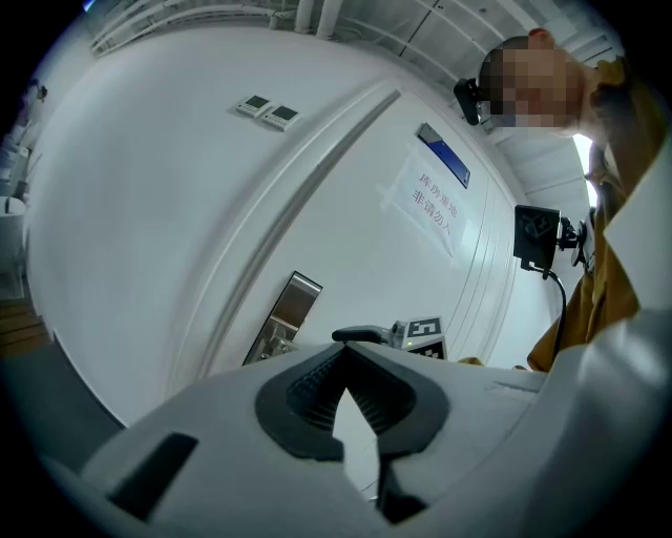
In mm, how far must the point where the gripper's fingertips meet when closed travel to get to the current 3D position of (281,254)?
258

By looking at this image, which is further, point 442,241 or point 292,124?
point 442,241

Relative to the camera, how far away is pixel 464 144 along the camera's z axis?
0.50 metres

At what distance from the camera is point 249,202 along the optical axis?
314mm

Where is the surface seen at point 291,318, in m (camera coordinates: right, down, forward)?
(-0.097, 0.108, 0.319)

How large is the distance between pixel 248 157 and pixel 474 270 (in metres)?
0.81

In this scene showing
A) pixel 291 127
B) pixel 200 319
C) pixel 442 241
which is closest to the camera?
pixel 200 319

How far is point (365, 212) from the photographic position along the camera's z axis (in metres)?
0.37

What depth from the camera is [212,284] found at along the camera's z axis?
0.957 ft

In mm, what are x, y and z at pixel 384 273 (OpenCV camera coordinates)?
(116, 15, 380)

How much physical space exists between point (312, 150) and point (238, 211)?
233 millimetres

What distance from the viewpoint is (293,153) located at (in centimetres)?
33.4

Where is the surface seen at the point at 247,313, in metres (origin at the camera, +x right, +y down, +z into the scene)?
(-0.190, 0.097, 0.300)

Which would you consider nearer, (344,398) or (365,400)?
(365,400)

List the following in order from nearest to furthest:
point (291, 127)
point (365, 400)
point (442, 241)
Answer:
point (365, 400) < point (291, 127) < point (442, 241)

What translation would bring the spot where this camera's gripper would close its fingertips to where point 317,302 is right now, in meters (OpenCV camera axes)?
(-0.052, 0.022, 0.231)

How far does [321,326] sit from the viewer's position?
343mm

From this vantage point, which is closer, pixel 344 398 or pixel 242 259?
pixel 242 259

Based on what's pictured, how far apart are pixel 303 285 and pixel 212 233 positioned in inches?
9.41

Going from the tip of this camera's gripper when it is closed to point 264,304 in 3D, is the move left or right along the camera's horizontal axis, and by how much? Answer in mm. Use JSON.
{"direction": "left", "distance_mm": 161}

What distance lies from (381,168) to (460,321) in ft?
1.86

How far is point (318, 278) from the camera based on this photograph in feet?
1.12

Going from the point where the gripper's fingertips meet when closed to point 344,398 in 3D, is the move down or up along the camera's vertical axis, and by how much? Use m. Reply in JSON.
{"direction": "down", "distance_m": 0.295}

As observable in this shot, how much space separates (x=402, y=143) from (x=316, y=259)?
0.45 m

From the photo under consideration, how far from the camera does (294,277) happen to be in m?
0.32

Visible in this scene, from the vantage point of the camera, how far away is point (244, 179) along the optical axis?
315mm

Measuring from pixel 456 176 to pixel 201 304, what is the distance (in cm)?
87.0
